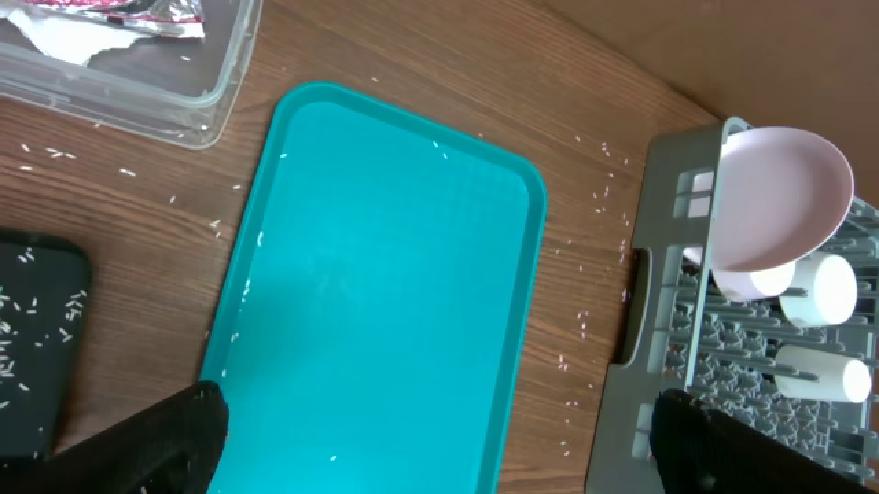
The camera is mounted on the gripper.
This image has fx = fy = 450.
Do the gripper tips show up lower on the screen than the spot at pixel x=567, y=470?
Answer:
no
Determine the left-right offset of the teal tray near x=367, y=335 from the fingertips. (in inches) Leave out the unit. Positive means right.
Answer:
-3
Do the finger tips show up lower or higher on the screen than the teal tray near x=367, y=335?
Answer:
lower
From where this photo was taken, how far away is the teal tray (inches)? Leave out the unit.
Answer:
17
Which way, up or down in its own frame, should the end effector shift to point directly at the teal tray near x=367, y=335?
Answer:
down
